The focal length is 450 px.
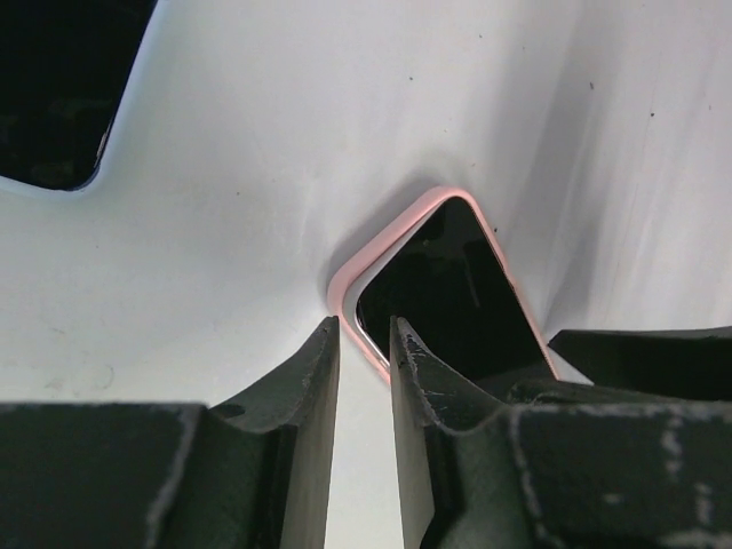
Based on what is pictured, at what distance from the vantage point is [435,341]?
0.196 meters

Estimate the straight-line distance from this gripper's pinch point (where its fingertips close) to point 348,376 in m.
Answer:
0.049

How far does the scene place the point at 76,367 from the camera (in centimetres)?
13.9

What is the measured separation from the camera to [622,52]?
0.237 metres

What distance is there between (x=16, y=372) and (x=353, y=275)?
0.112 m

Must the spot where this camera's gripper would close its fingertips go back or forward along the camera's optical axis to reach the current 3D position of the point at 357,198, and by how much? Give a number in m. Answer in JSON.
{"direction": "forward", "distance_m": 0.029}

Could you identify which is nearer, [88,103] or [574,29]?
[88,103]

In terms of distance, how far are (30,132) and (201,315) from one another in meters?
0.072

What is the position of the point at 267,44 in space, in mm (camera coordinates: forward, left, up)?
(150, 35, 79)

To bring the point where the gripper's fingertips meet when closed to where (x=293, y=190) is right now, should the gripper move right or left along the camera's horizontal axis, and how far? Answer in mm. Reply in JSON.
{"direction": "left", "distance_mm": 26}

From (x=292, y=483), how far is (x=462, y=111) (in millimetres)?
174

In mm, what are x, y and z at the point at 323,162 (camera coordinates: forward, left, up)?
(168, 18, 43)

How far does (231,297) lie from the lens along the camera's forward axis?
0.525 ft

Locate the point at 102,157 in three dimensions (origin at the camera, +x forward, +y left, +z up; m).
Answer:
(0.124, 0.075, 0.034)

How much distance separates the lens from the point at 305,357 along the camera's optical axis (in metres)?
0.109

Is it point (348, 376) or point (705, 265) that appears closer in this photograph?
point (348, 376)

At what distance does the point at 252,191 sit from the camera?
0.515ft

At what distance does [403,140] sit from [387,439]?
136 mm

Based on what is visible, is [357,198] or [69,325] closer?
[69,325]

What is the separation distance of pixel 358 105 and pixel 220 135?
0.054 meters

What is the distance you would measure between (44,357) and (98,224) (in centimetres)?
4.3

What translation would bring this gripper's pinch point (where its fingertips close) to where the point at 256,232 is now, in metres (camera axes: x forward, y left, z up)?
(0.011, 0.039, 0.034)

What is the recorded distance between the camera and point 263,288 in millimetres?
166

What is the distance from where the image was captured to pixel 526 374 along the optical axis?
233 millimetres

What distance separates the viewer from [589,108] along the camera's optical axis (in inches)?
9.22

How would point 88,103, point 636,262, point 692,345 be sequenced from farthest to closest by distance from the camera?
point 636,262 → point 692,345 → point 88,103

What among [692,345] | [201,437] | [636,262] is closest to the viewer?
[201,437]
